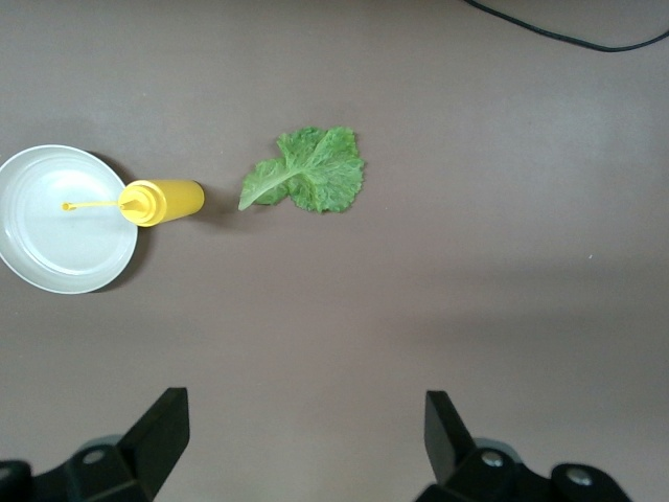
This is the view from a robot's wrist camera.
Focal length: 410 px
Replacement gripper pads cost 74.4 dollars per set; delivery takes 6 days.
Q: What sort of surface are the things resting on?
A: A plain, smooth grey-brown surface
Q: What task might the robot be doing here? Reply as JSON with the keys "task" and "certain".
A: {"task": "handling or arranging items on a tabletop, possibly for a food-related task", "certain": false}
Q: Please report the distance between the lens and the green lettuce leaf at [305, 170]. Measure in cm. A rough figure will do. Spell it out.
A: Fifty-two centimetres.
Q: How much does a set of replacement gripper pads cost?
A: A set of replacement gripper pads costs 74.4 dollars.
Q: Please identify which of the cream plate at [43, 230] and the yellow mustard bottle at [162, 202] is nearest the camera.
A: The yellow mustard bottle.
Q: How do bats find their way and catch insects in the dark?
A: Many bats use echolocation, making high-pitched calls and listening for the echoes.
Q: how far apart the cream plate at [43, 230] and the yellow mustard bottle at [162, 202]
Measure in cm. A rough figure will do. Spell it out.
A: Twenty-six centimetres.
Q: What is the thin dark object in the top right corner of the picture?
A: It is a black cable or cord.
